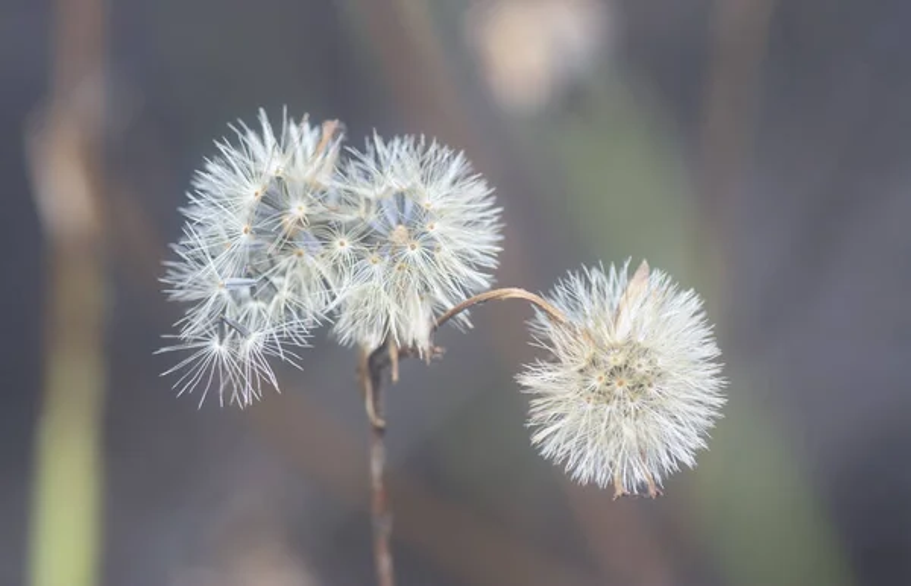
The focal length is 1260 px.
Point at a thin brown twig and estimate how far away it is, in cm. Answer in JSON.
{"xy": [501, 296], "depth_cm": 7.6}
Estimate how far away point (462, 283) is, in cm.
8.1
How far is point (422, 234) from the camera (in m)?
0.082
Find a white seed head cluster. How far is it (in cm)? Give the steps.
Pixel: (321, 249)
Opposite edges: (172, 298), (491, 192)
Size in the image = √((491 − 172)² + (298 − 192)²) = 336 px
Real size ≈ 2.2 cm
Depth = focal length × real size ÷ size in the image = 1260 × 2.2 ÷ 336 = 8.2 cm
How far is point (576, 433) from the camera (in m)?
0.081
